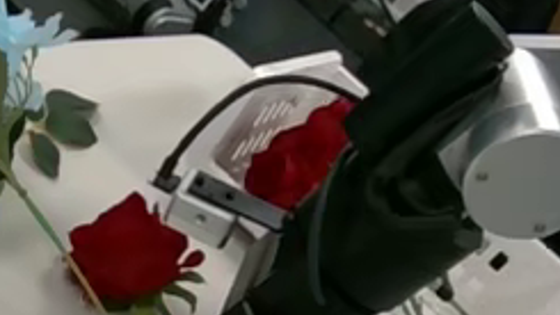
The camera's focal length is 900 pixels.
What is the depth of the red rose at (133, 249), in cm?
60.6
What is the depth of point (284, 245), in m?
0.524
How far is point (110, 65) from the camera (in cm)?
89.5
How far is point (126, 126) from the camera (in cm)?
81.6
